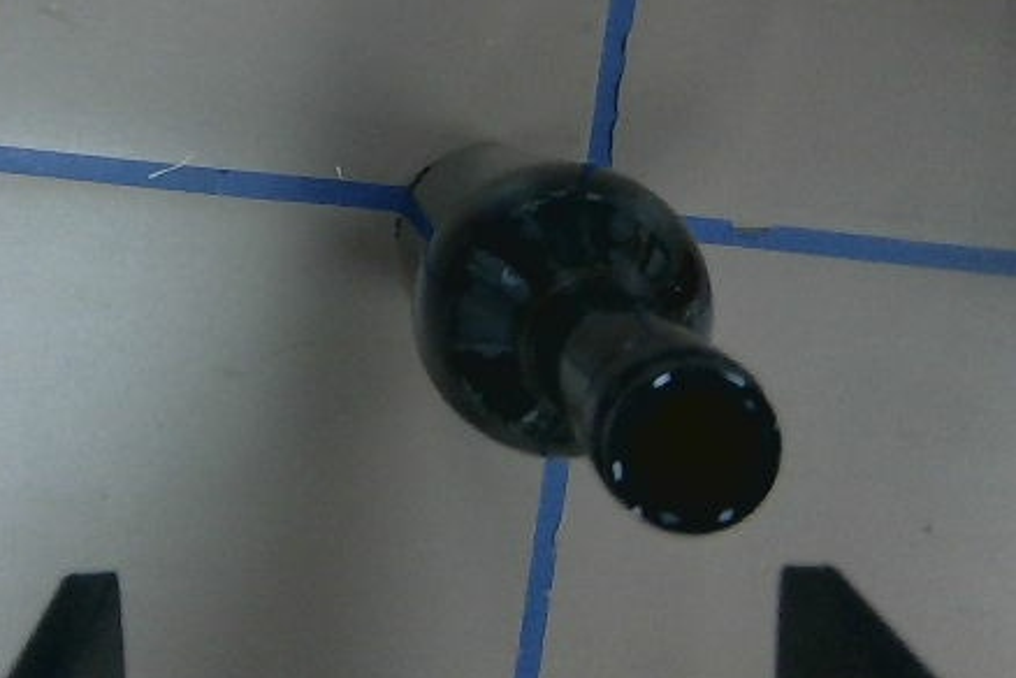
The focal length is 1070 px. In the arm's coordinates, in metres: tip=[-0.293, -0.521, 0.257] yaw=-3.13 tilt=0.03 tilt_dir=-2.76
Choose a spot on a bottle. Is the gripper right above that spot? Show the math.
Bottle: at (555, 275)
Where the gripper would land: (375, 294)
Offset right in the picture ~ 0.034 m
Offset up in the picture ~ 0.035 m
Picture right, in the arm's axes = (cos(yaw), sin(yaw)) = (cos(-3.13), sin(-3.13)) = (-1.000, -0.012)
Picture up, in the arm's axes = (-sin(yaw), cos(yaw)) = (0.012, -1.000)
Move = offset right * picture right + offset up * picture up = 0.034 * (-1.000, -0.012) + 0.035 * (0.012, -1.000) = (-0.034, -0.035) m
New position = tip + move = (-0.293, -0.521) + (-0.034, -0.035) = (-0.327, -0.556) m
Length of the move = sqrt((-0.034)**2 + (-0.035)**2) = 0.049 m
Lined up (within 0.02 m)? 0.049 >= 0.02, so no
